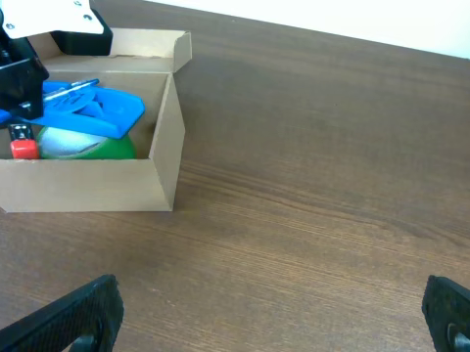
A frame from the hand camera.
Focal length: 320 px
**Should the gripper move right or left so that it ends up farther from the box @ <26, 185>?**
right

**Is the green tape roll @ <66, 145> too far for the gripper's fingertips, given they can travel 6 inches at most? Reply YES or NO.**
YES

